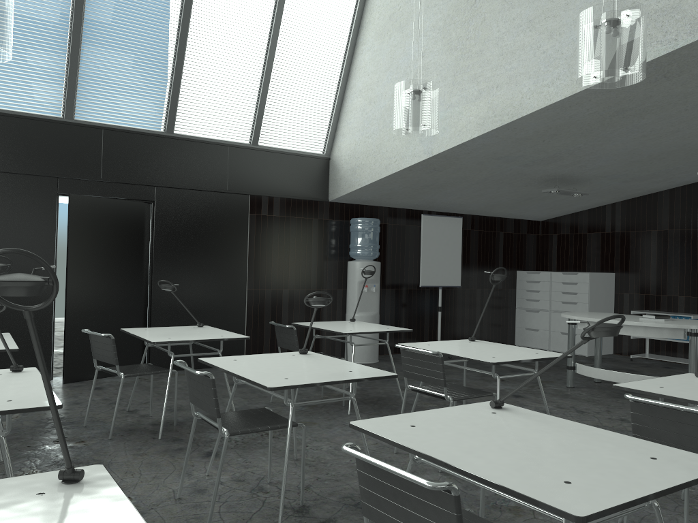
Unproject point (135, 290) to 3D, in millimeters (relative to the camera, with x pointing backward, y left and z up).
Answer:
(-6310, 2231, -302)

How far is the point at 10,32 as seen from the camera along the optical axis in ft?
10.4

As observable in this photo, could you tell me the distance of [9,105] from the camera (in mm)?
5690

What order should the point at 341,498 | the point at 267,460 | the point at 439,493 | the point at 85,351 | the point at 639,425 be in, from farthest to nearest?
the point at 85,351, the point at 267,460, the point at 341,498, the point at 639,425, the point at 439,493

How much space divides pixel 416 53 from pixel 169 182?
9.67 feet

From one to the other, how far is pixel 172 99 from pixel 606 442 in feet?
18.8

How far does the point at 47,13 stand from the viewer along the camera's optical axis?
561 centimetres

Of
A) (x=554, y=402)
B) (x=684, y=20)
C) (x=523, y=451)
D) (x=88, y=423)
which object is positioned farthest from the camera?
(x=554, y=402)

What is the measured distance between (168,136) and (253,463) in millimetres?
4078

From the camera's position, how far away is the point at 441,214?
860cm

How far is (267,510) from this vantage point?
2.92 meters

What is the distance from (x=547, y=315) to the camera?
29.2ft

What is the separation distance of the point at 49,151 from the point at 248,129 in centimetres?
211

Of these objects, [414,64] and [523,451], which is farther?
[414,64]

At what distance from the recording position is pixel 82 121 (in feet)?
19.7

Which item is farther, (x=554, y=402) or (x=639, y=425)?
(x=554, y=402)

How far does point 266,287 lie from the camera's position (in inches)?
280

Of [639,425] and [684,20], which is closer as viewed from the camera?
[639,425]

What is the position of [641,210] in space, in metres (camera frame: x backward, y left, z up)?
(-8.36, -4.05, 0.70)

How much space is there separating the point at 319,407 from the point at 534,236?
19.4 ft

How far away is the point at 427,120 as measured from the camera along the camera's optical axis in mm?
4601

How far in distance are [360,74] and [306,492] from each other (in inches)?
206

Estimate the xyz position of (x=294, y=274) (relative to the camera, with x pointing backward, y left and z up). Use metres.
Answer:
(-7.30, 0.66, -0.16)
